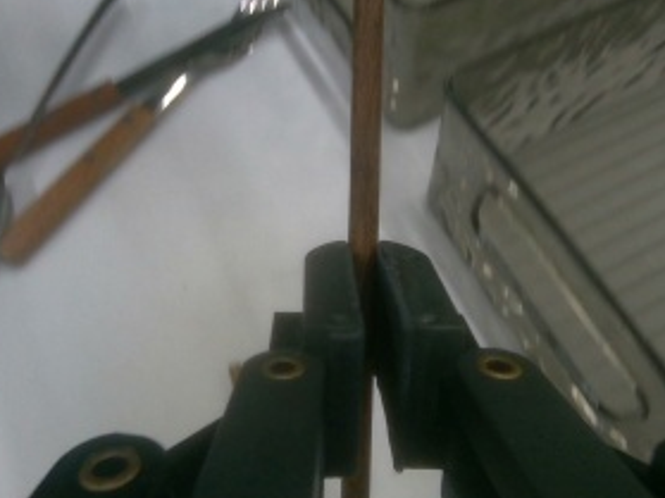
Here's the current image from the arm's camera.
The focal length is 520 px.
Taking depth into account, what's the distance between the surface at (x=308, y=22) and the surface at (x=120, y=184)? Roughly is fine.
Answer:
My estimate is 14 centimetres.
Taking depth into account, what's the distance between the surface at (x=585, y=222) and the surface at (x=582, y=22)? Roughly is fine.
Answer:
My estimate is 9 centimetres.
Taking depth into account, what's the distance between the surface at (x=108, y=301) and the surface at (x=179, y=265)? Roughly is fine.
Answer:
My estimate is 4 centimetres.
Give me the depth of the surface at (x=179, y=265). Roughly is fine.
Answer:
Around 23 centimetres.
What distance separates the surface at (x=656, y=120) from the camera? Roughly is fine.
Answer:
I'd estimate 25 centimetres.
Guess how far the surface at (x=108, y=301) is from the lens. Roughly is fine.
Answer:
23 centimetres, roughly.
